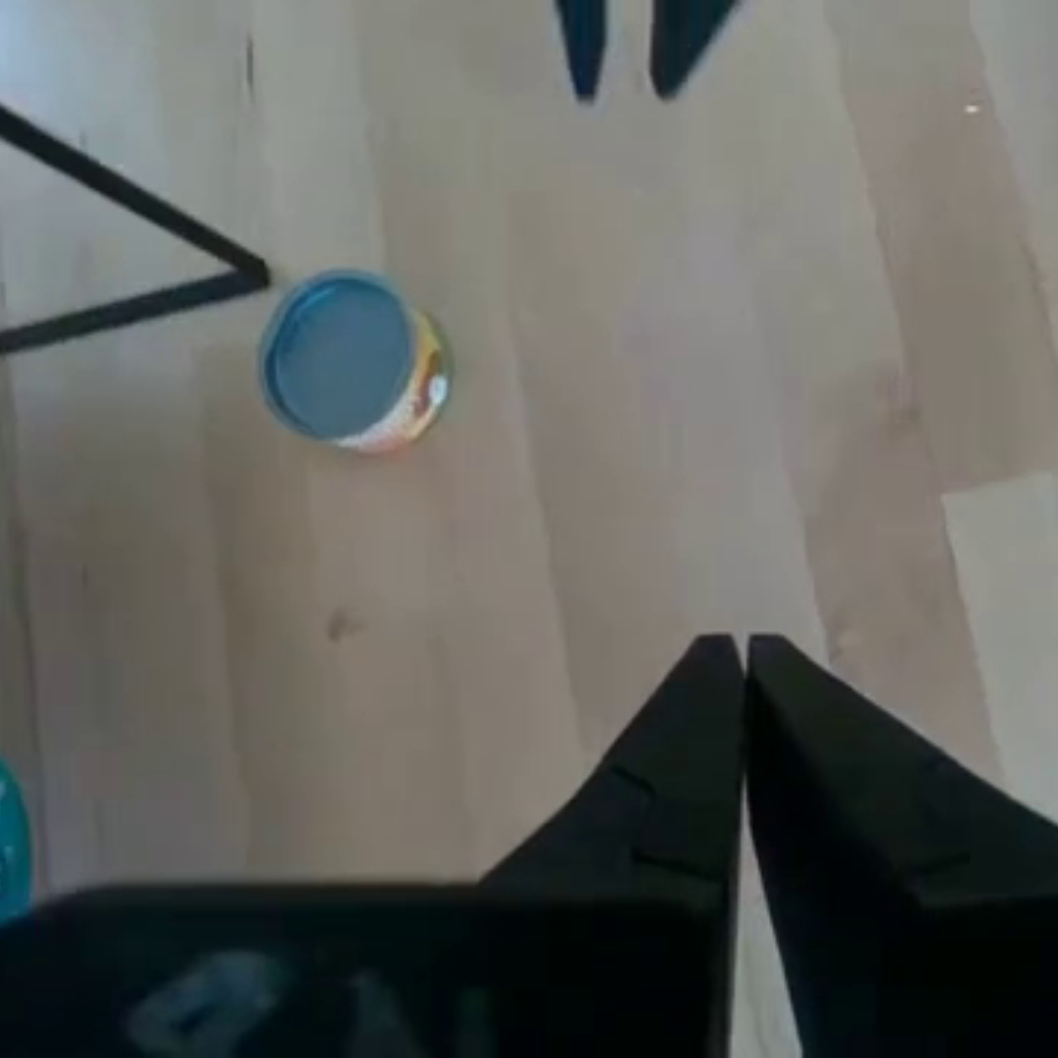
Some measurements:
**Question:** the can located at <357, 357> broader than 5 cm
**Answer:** Yep

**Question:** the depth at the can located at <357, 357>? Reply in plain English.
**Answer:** Maybe 35.4 cm.

